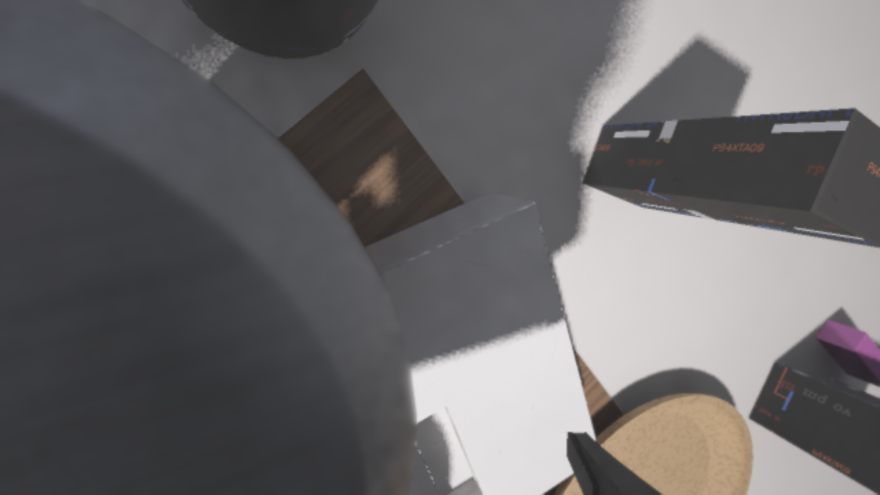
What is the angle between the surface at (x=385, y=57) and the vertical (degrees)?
About 90 degrees
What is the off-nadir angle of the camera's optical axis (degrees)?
About 24 degrees
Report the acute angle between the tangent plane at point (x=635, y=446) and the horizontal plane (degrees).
About 0 degrees
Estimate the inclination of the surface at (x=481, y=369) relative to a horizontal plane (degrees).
About 0 degrees
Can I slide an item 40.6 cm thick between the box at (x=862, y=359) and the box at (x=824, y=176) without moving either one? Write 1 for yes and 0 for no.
0
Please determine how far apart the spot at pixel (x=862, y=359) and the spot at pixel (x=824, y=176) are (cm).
About 26.1 cm
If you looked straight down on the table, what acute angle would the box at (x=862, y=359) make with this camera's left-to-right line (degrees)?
About 37 degrees
